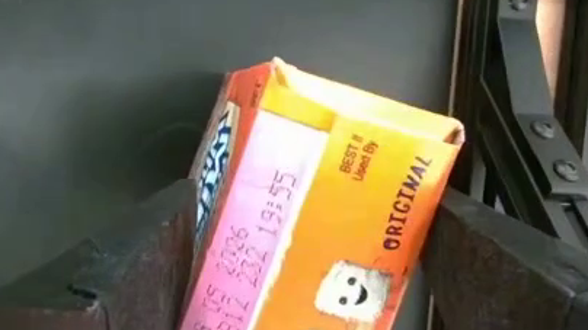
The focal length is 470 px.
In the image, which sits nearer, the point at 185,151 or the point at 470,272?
the point at 470,272

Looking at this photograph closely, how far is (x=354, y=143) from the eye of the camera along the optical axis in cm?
8.5

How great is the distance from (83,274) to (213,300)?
0.105 feet

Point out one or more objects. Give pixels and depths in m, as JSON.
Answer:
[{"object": "orange box", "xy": [309, 250], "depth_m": 0.089}]

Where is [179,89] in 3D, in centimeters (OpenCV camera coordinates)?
(-4.9, -3.2, 19.8)

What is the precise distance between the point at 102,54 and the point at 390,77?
12.6 cm

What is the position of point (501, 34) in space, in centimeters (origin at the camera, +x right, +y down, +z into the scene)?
(8.6, -5.5, 19.7)

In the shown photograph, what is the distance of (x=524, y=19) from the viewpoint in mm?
199

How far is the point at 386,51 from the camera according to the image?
212mm

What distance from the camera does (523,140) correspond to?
0.184 meters

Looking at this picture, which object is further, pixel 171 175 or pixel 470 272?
pixel 171 175

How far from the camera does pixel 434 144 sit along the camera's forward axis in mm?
88

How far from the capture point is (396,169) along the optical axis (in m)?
0.088

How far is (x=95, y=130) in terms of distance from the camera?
0.196 m

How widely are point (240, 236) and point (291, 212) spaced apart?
0.035 ft

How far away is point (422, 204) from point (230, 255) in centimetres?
3.7

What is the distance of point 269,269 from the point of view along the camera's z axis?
8.9cm
